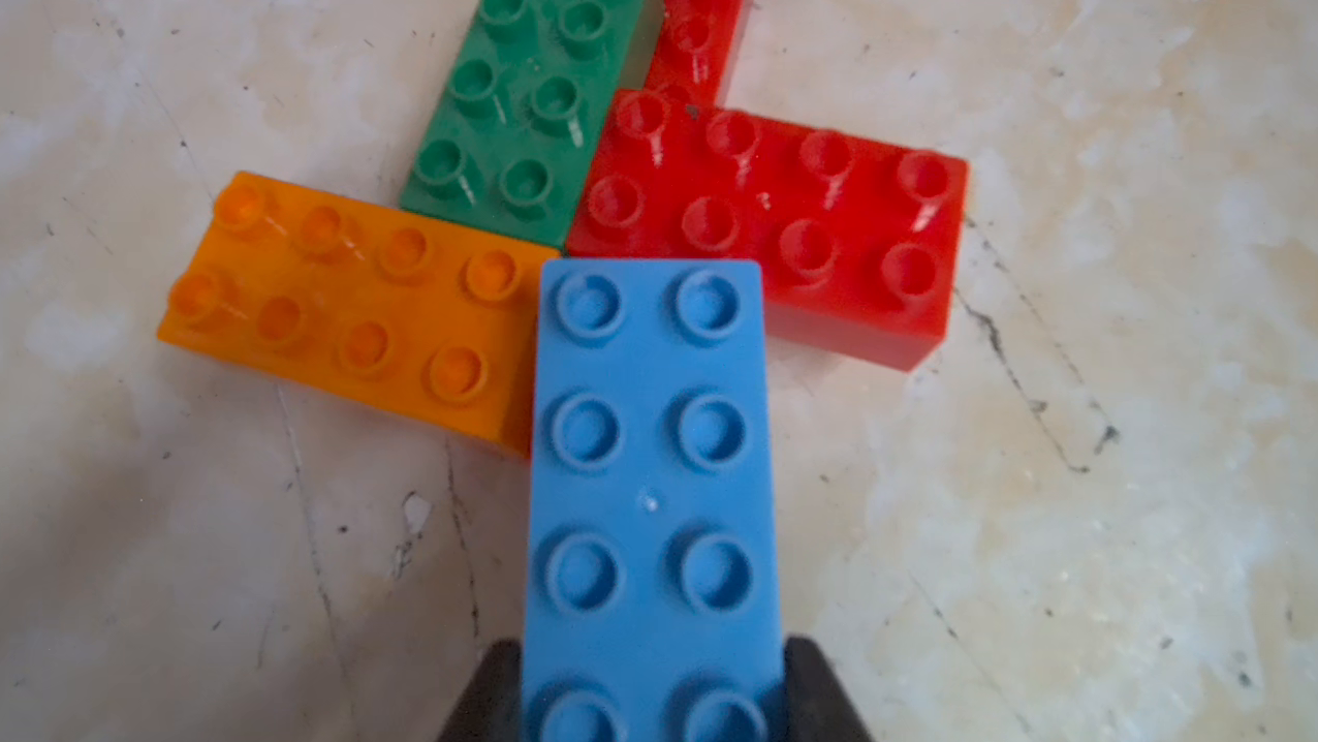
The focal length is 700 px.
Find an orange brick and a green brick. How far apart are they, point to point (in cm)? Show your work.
Orange brick: at (343, 308), depth ~ 11.4 cm
Green brick: at (533, 81), depth ~ 12.6 cm
Difference in the image plane ~ 4.8 cm
Depth difference = 12.6 - 11.4 = 1.2 cm
Straight-line distance = sqrt(difference in the image plane**2 + depth difference**2) = sqrt(4.8**2 + 1.2**2) = 4.9 cm
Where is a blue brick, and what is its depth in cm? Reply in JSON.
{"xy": [648, 490], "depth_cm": 8.6}
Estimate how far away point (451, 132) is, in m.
0.124
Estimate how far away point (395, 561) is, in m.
0.138
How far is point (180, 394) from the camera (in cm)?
15.3
